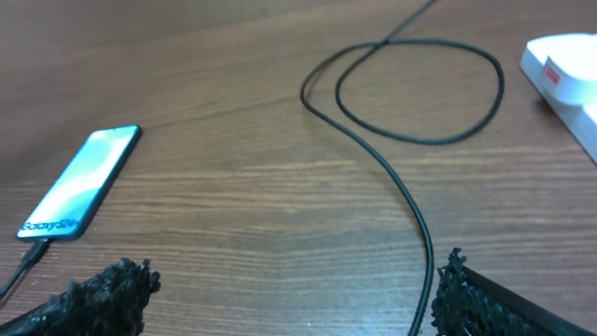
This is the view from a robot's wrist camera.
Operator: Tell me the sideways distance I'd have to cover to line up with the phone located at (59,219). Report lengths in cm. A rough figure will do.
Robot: left 24 cm
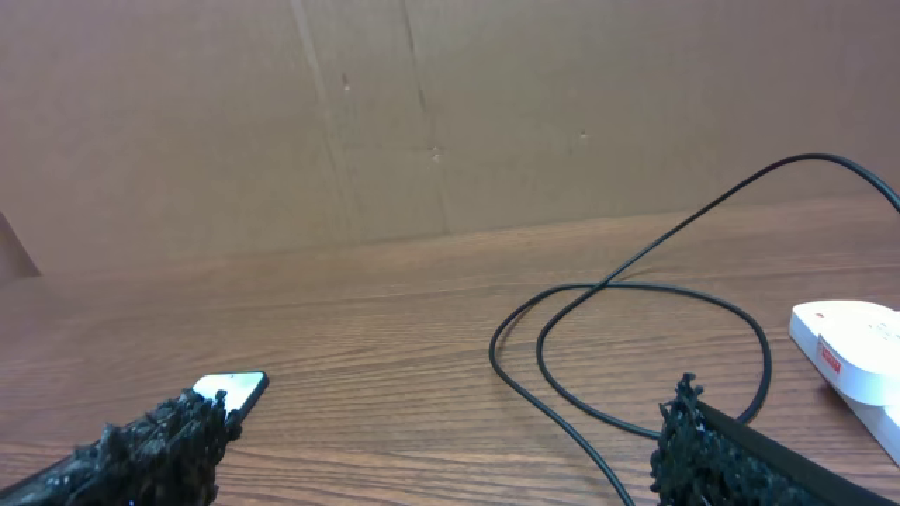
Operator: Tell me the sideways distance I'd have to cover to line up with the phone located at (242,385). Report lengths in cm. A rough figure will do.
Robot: left 19 cm
